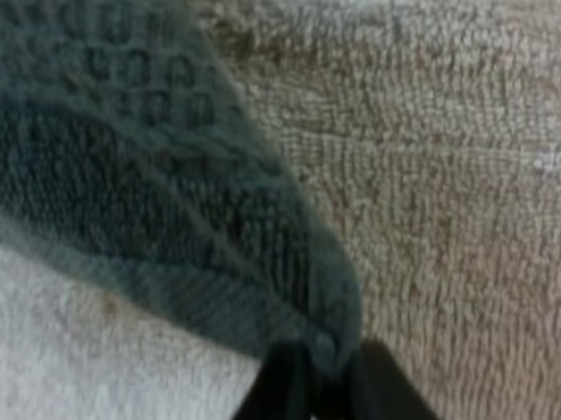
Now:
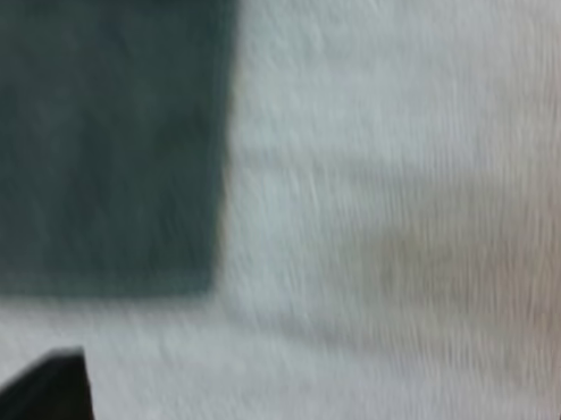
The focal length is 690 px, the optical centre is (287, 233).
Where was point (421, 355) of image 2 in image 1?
[401, 73]
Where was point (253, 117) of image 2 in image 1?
out of view
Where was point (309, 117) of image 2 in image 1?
out of view
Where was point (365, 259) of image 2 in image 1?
out of view
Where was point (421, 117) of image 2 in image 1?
out of view
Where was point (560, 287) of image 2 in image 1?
out of view
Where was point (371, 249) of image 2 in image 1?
out of view
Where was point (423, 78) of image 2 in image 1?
out of view
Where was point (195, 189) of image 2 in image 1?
out of view
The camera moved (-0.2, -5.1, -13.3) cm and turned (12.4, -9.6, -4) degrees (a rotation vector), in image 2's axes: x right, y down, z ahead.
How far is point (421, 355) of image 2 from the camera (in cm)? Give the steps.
In image 1: (401, 73)
Lens distortion: small
With the camera's turn undone = (401, 73) rotated by (-12.4, 9.6, 4) degrees = (526, 234)
Parallax in y = 234 - 355 = -121 px
Pixels from centre = 234 - 233 = 1 px
Depth = (focal length * move down - pixels from centre * move ahead) / parallax = (690 * (-5.1) - 1 * (-13.3)) / (-121) = (-3519 - (-13.3)) / (-121) = -3505.7 / (-121) = 29.0 cm
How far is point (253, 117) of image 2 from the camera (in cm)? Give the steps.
In image 1: out of view, so can't triangulate
Depth by eye ≈ 29.9 cm
